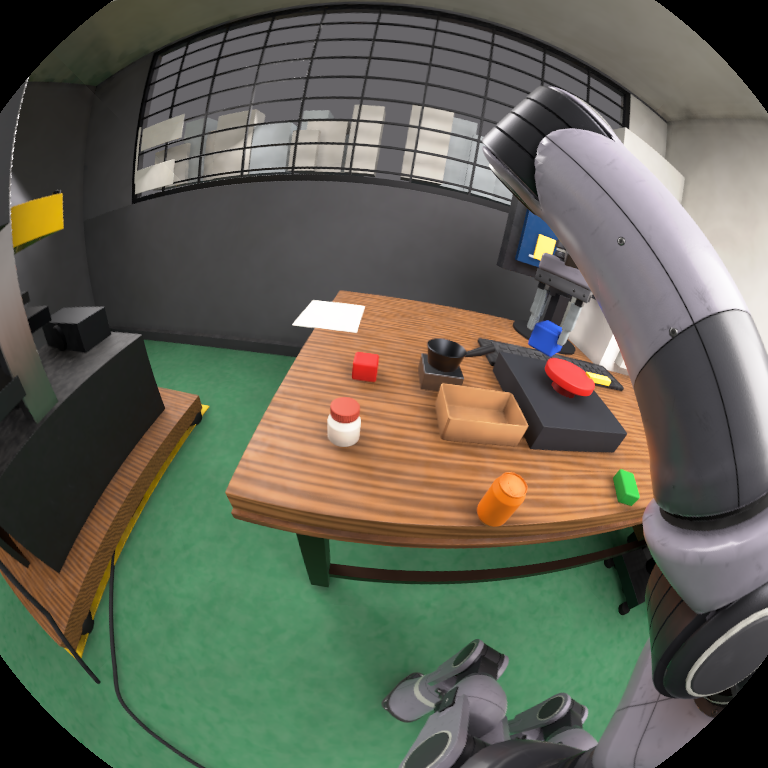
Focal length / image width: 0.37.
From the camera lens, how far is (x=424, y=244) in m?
1.739

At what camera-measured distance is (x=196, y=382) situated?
1.746 m

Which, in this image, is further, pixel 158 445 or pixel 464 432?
pixel 158 445

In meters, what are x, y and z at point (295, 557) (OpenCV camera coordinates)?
(-0.356, 0.699, 0.955)

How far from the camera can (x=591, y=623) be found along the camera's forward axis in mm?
702

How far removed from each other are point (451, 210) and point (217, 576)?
7.665 ft

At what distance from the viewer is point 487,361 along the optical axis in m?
0.877

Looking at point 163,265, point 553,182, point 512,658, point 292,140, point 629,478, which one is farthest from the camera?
point 163,265

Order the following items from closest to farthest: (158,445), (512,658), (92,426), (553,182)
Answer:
(553,182) < (512,658) < (92,426) < (158,445)

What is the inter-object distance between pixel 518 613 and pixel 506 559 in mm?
273

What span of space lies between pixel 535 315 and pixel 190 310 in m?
2.585

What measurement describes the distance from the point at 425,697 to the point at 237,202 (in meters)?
2.680

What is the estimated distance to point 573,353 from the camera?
1099 mm

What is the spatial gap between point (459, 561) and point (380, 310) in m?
1.118

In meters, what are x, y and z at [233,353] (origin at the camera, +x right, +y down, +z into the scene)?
(-1.256, -0.254, 2.128)

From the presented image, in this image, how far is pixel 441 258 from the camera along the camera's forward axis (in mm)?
1787

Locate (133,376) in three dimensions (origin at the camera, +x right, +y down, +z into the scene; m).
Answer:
(-1.212, -0.036, 0.993)

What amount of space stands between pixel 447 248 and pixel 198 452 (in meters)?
1.987

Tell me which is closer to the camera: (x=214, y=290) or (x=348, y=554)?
(x=348, y=554)

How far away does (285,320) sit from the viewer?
6.845ft

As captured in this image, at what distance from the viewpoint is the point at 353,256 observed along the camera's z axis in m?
1.804

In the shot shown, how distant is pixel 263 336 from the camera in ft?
7.112

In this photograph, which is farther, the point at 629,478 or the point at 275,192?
the point at 275,192
